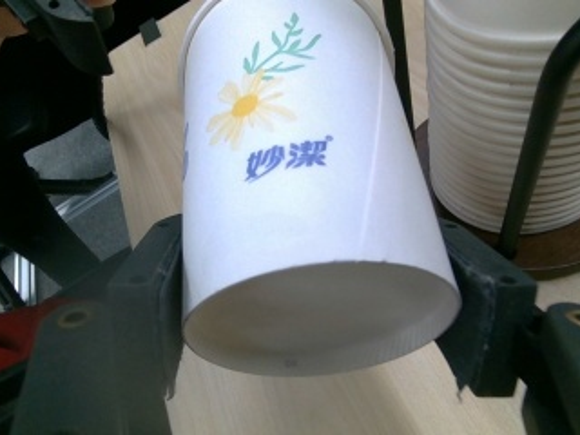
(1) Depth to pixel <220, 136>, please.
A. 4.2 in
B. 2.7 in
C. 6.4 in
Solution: B. 2.7 in
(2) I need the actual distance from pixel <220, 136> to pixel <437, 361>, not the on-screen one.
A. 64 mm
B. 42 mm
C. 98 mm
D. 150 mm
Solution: D. 150 mm
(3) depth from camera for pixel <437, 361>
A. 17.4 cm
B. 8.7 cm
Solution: A. 17.4 cm
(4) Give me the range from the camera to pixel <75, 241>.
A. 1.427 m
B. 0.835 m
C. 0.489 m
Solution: C. 0.489 m
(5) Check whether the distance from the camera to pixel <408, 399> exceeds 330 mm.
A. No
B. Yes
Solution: A. No
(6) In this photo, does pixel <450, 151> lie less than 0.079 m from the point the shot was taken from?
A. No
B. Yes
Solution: A. No
